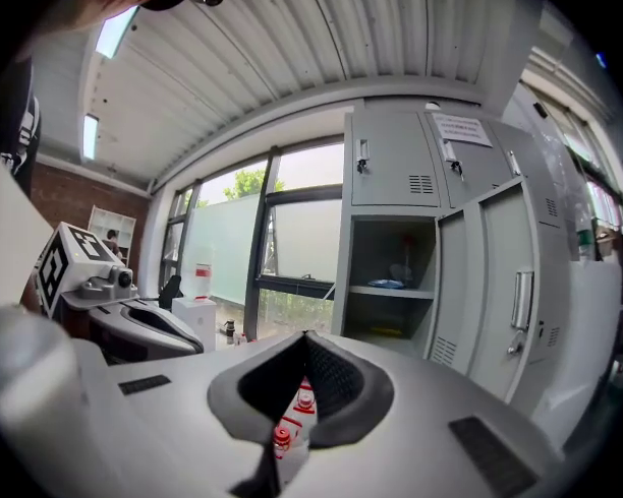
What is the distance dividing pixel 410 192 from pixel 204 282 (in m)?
1.381

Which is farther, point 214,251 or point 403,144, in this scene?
point 214,251

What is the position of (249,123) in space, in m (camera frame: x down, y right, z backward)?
(-1.380, -0.662, -1.350)

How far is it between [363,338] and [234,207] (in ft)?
6.123

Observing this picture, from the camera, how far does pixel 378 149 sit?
44.7cm

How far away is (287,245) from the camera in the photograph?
1446 mm

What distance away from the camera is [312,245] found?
1.357 meters

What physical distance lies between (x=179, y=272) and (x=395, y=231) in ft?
9.227

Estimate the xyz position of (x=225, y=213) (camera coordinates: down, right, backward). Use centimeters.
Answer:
(-45.3, -109.0, -178.2)

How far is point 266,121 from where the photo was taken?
4.391ft

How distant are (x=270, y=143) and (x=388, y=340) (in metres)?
2.035

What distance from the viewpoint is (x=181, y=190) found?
8.021 feet

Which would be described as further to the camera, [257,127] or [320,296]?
[257,127]

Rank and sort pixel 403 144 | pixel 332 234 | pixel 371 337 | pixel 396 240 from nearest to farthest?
1. pixel 403 144
2. pixel 371 337
3. pixel 396 240
4. pixel 332 234

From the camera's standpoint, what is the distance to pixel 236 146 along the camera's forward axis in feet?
5.146

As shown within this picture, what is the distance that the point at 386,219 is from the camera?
423 millimetres

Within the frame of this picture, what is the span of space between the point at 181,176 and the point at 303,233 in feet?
8.266

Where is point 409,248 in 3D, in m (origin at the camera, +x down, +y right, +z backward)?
(-0.005, 0.442, -0.626)

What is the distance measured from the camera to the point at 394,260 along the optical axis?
0.695 m

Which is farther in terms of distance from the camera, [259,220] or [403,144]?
[259,220]

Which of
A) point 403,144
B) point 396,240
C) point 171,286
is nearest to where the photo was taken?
point 403,144

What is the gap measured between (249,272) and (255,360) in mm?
1430

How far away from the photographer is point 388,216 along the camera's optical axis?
0.416 m
